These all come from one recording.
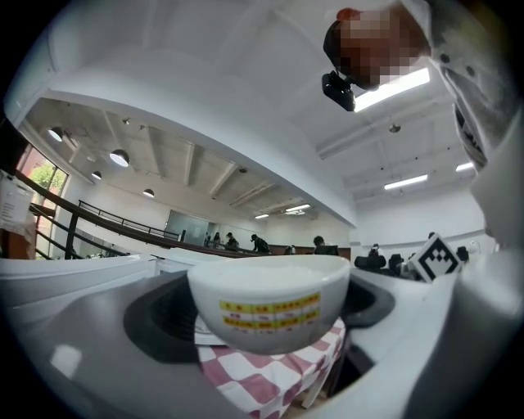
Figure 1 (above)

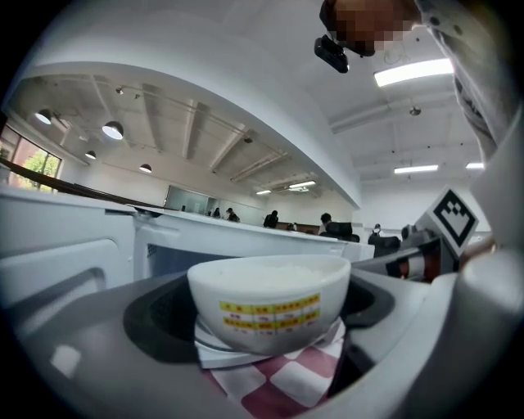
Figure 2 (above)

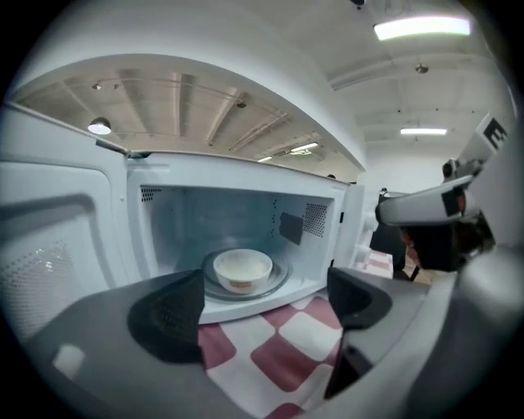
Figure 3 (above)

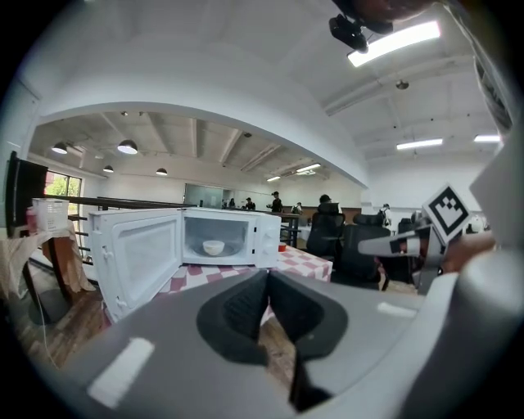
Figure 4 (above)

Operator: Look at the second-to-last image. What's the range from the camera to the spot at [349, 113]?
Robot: About 2.36 metres
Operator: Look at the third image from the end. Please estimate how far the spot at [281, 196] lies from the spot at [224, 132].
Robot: About 4.12 metres
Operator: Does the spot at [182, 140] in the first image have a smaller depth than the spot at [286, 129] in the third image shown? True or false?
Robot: True
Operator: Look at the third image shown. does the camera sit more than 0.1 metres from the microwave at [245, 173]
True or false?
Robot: True
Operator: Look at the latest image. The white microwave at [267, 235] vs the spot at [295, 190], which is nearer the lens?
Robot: The white microwave at [267, 235]
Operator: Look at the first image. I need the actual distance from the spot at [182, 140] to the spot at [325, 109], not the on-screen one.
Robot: About 3.93 metres
